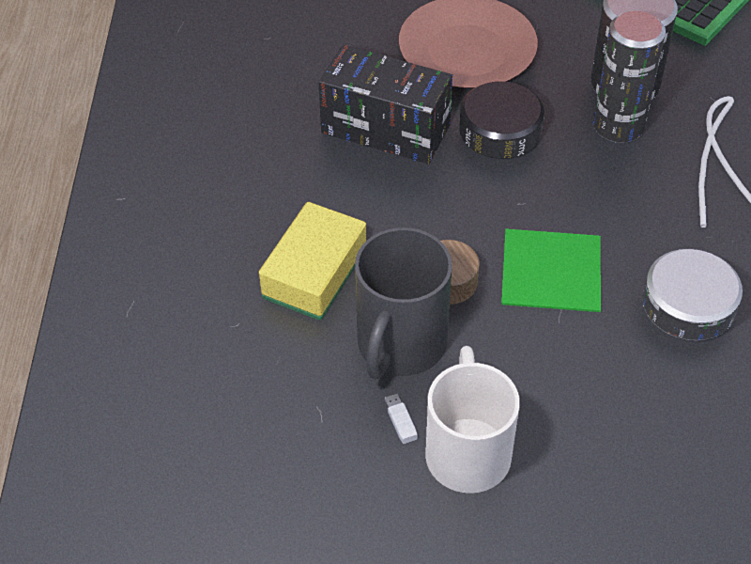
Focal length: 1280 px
The camera is separated from the can near [692, 294] by 3.8 feet.
The camera sees the plate near [469, 40] at a depth of 4.6 feet.
The distance from the camera to the box near [385, 103] comes out to 4.1 feet.
The distance between the lens and the mug near [470, 413] is 3.6 feet.
The distance from the camera to the spot at pixel [574, 268] is 4.0 feet.
The estimated depth of the spot at pixel [314, 284] from the camera is 3.8 feet.
